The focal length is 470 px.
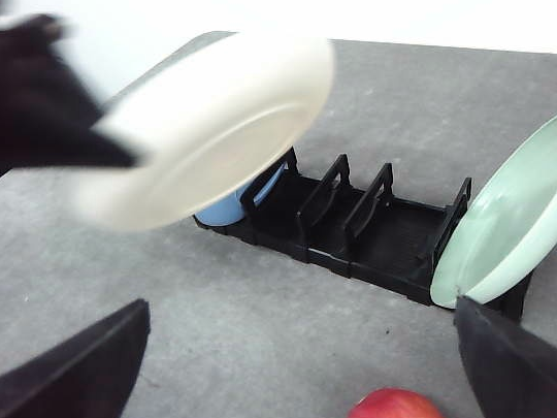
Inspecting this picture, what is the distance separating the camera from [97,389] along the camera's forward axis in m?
0.098

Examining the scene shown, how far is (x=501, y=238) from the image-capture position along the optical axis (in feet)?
1.399

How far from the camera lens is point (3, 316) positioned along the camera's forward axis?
1.997 ft

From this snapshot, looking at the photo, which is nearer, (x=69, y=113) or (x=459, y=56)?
(x=69, y=113)

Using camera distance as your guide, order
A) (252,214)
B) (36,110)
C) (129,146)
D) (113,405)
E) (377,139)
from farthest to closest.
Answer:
(377,139)
(252,214)
(129,146)
(36,110)
(113,405)

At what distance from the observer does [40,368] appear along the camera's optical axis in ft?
0.291

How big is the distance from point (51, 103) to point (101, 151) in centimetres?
3.2

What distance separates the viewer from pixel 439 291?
16.41 inches

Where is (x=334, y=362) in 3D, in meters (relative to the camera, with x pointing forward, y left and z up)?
(0.441, -0.053, -0.145)

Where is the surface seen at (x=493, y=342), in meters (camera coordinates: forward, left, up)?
(0.101, -0.047, -0.029)

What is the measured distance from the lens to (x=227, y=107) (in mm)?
281

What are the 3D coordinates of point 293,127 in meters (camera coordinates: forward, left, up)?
(0.354, -0.011, 0.062)

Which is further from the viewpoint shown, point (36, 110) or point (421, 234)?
point (421, 234)

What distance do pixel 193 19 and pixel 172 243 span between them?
67.8 centimetres

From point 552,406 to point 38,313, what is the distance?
2.051 feet

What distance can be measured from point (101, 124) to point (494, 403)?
22.5 cm

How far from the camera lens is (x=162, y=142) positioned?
10.66 inches

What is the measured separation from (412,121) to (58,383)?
64.0 centimetres

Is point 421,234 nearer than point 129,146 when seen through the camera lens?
No

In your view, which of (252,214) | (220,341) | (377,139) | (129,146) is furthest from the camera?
(377,139)

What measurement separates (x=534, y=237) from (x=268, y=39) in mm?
213

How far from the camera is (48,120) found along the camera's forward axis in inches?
8.97

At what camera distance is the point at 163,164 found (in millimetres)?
281
